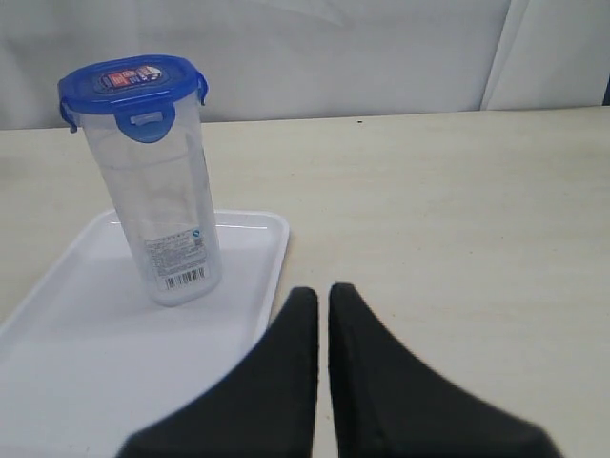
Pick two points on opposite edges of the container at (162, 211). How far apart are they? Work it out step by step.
Real span ≈ 18.7 cm
Edges: (130, 58), (148, 297)
Span in pixels = √((148 - 130)² + (297 - 58)²) = 240 px
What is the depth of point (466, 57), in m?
0.672
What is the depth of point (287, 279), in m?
0.411
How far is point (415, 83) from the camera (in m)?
0.691
